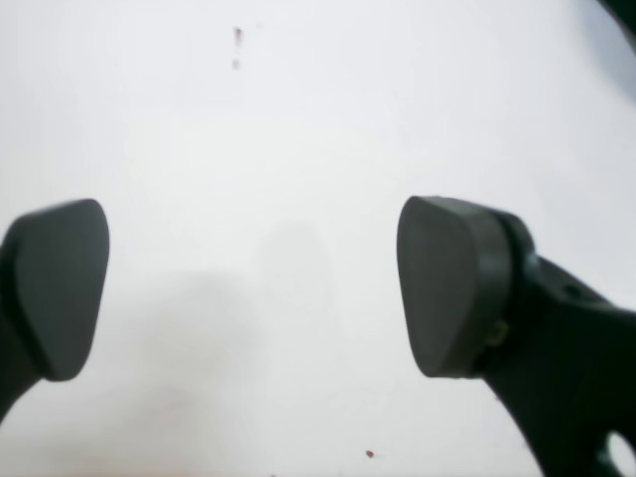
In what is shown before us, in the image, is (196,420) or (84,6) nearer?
(196,420)

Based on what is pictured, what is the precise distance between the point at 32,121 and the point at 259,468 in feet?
0.607

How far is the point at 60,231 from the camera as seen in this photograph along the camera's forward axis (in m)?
0.077

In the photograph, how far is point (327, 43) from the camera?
196 millimetres

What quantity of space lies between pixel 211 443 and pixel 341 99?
0.149 m

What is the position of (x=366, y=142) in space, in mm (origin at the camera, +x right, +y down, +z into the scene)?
(19, -40, 182)

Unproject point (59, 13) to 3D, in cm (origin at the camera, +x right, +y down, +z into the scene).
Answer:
(-13.4, -11.7, 20.5)

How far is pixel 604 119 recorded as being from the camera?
187 mm

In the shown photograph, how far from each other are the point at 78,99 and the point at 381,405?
18.9 centimetres

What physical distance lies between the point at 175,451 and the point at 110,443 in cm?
2.6

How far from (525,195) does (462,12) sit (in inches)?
3.54

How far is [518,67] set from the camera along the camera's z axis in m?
0.193

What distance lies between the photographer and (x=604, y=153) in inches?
7.19

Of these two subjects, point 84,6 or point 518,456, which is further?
point 84,6

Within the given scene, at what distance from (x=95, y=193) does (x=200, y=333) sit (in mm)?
80

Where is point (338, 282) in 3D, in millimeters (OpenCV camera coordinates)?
(7, 17, 164)

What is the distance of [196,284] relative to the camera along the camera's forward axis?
164 mm

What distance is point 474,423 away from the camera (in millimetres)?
150

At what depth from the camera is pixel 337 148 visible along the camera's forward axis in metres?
0.181

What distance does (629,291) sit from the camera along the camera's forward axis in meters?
0.167
